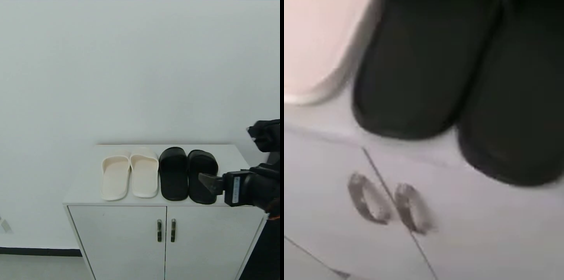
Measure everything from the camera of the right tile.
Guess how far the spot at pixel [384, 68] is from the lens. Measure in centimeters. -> 40.2 centimeters
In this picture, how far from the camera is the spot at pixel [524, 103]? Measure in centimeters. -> 36.7 centimeters
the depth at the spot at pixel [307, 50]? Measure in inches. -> 16.0 inches
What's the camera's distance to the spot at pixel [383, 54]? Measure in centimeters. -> 40.9 centimeters
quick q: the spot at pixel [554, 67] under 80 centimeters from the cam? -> yes
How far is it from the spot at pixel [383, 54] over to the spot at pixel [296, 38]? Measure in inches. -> 3.0 inches
